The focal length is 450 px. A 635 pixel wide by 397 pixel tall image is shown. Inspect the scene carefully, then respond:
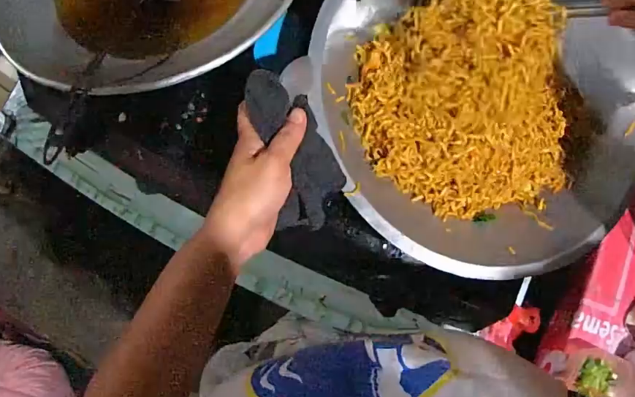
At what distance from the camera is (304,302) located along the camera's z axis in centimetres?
57.9

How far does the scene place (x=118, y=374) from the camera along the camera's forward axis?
0.998 ft

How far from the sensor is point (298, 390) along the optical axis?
0.836 feet

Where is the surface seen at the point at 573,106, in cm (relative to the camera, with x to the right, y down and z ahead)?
(29.2, -10.1, 44.7)

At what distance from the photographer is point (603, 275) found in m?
0.586

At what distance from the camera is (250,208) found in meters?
0.311

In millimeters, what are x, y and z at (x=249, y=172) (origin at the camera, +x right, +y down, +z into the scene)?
(-47, -18, 310)

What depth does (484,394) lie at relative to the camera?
22.4 centimetres

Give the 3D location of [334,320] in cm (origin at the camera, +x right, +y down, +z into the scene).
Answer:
(2.0, 16.2, 58.4)

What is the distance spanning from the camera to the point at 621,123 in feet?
1.377

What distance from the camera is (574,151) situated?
1.463 ft

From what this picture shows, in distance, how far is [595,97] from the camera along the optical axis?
0.439 meters
